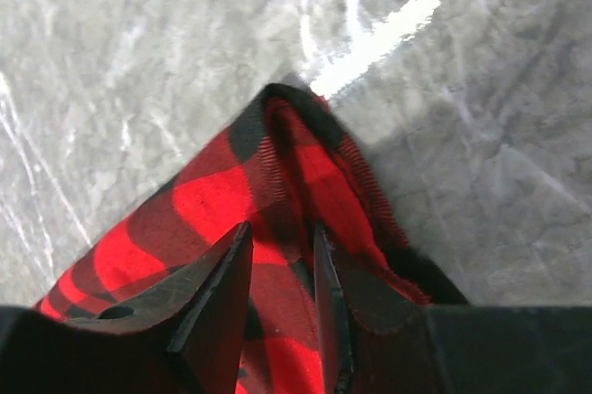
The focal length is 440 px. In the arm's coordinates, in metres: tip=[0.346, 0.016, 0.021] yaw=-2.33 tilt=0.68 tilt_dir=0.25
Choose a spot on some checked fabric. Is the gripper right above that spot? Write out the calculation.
Checked fabric: pixel (284, 170)
Where the gripper would land: (281, 233)
Gap right in the image ≈ 0.001 m
Gap up in the image ≈ 0.025 m
Image right, in the arm's axes = (cos(yaw), sin(yaw)) = (cos(-2.33), sin(-2.33)) = (-0.688, -0.725)
Image up, in the arm's axes = (-sin(yaw), cos(yaw)) = (0.725, -0.688)
Move = gap right × image right + gap up × image up = 0.001 × (-0.688, -0.725) + 0.025 × (0.725, -0.688) = (0.017, -0.018) m
New position = tip + move = (0.346, 0.016) + (0.017, -0.018) = (0.363, -0.002) m
Length of the move = √(0.017² + (-0.018)²) = 0.025 m
Lined up (within 0.02 m)? 0.025 ≥ 0.02, so no
